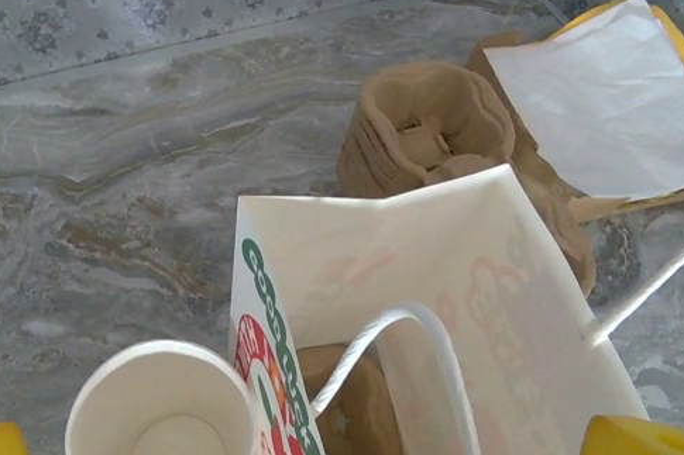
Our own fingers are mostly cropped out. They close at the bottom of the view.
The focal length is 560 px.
Question: Work out how far the gripper fingertips are from the brown cup carrier at 432,123. Give it in cm. Roughly is fine.
Answer: 40cm

